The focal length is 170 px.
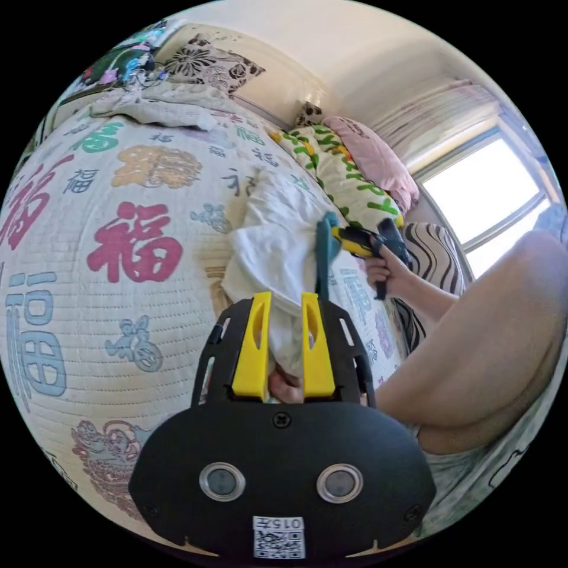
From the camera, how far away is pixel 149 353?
0.105 metres

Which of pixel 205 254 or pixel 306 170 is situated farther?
pixel 306 170

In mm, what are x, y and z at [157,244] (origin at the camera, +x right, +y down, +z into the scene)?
(-142, -49, 146)

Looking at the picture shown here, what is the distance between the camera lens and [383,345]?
41.1cm

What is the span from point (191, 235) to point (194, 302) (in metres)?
0.087

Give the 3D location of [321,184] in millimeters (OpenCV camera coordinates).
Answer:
(165, -489, 680)

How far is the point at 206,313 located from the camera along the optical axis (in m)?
0.154

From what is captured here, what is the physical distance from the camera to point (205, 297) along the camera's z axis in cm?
16.1

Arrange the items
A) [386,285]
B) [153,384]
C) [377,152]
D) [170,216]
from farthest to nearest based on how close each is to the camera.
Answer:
[377,152] > [386,285] > [170,216] > [153,384]

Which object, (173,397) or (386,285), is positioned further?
(386,285)

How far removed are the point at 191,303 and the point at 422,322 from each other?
819 millimetres

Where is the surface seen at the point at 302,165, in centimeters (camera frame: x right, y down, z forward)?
(7.2, -56.8, 64.0)

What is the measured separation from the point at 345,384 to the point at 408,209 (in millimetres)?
1076

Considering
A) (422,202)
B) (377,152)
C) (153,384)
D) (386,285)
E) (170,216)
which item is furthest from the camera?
(422,202)

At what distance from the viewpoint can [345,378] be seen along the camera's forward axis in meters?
0.063

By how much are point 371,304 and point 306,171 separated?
63.7cm

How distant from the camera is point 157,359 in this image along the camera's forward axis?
0.355ft

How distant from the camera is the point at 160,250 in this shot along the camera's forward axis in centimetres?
14.7

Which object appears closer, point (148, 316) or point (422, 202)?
point (148, 316)

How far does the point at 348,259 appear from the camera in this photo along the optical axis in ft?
1.536

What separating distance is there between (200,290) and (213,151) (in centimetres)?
35.4

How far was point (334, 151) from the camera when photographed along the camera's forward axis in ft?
2.252

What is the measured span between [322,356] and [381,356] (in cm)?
42.3
